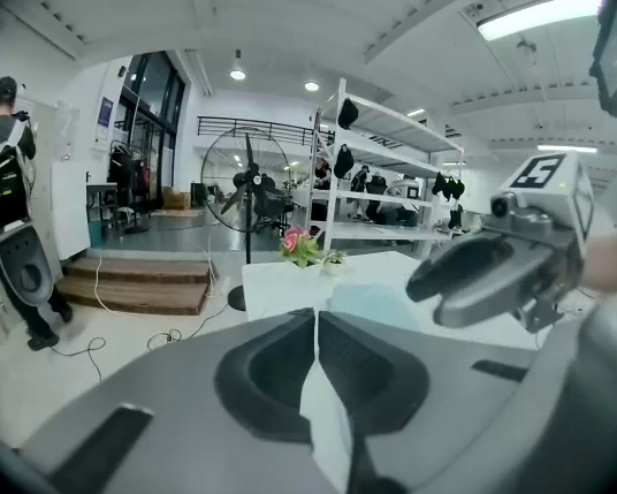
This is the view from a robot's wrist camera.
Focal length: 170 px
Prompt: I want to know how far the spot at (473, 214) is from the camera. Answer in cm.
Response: 396.5

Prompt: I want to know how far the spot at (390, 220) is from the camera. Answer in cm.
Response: 245.7

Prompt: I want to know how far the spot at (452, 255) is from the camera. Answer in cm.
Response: 13.7

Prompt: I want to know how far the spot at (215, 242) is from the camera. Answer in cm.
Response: 210.3

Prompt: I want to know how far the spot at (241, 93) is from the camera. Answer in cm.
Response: 505.9

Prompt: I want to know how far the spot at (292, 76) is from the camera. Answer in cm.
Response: 426.7

